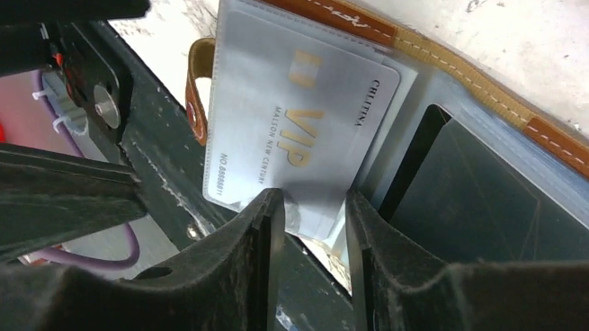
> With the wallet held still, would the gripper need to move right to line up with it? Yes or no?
Yes
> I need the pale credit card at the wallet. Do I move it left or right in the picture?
Right
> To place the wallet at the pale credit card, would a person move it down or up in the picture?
Up
